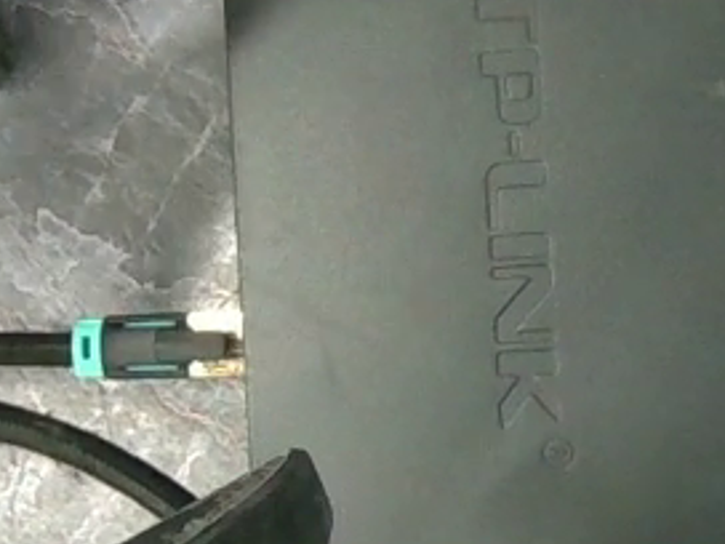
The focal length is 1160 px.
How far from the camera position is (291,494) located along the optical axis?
0.455 feet

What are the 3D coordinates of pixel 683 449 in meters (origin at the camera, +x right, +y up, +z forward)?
(0.054, -0.030, 0.188)

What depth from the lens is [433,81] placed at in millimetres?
204

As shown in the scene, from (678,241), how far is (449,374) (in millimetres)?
45

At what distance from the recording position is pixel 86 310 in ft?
0.81

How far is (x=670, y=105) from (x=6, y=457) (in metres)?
0.15

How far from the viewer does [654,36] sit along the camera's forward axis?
0.19 meters

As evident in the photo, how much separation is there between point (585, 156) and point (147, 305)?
95 millimetres

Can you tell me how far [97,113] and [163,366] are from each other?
2.23 inches

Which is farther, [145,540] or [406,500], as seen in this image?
[406,500]

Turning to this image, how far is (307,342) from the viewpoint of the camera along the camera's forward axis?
20.7 centimetres

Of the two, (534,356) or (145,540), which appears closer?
(145,540)

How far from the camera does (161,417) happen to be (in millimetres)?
241

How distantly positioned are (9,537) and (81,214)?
6.5cm

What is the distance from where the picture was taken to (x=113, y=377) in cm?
22.6

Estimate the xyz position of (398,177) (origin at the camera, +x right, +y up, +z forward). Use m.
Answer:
(0.007, 0.016, 0.205)

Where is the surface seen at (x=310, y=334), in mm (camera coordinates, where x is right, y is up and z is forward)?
(-8, -11, 207)

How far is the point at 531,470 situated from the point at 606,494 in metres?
0.01

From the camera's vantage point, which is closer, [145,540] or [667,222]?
[145,540]

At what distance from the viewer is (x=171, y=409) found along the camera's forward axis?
241 mm

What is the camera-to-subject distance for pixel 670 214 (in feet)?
0.63
